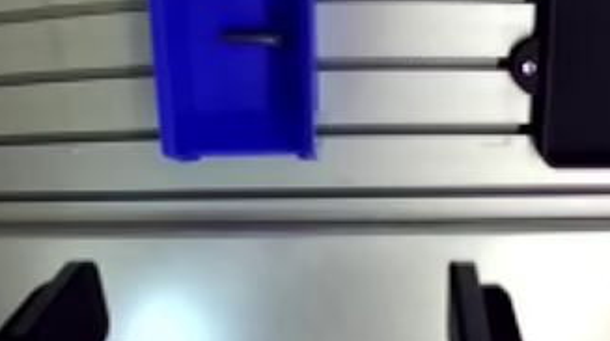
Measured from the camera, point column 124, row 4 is 0.516 meters away.
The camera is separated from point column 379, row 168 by 0.537 meters.
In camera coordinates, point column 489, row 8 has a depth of 0.488 meters.
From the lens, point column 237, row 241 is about 0.556 meters away.
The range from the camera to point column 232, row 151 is 0.502 meters.
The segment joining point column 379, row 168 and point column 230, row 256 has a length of 0.136 meters.
